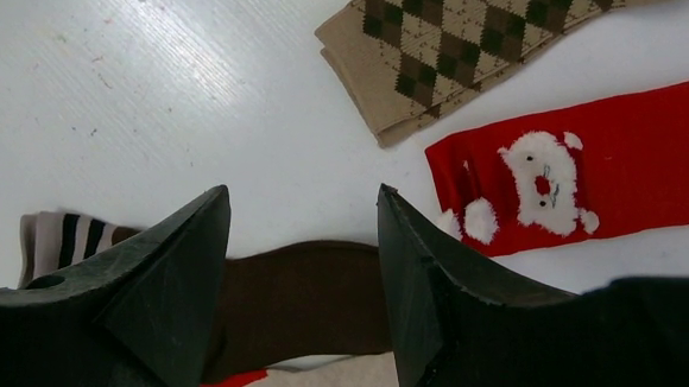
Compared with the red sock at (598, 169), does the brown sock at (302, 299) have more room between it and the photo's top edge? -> yes
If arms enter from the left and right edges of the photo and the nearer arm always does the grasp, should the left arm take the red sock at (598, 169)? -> no
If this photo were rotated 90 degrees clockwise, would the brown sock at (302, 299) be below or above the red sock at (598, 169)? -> above
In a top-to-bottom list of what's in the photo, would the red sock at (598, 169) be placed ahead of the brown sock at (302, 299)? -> yes
